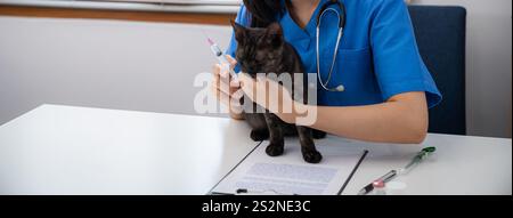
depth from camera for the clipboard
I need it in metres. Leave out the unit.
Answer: 1.58
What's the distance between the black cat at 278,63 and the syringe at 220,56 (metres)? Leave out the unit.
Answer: 0.18
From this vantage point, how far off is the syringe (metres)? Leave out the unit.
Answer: 1.66
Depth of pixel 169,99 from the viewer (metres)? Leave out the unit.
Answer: 2.70
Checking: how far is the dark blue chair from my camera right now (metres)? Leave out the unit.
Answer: 2.03
